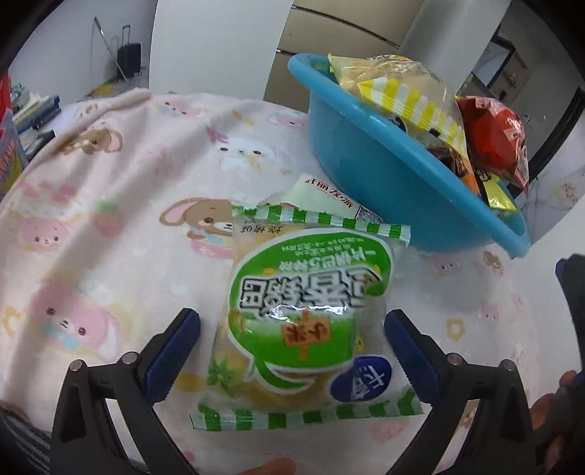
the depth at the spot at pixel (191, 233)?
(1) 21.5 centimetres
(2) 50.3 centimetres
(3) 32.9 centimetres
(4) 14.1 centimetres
4

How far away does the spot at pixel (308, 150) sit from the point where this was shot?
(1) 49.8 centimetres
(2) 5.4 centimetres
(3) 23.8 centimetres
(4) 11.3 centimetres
3

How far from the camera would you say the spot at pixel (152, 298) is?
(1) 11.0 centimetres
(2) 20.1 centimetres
1

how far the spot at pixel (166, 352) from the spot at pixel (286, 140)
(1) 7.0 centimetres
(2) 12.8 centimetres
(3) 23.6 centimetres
3

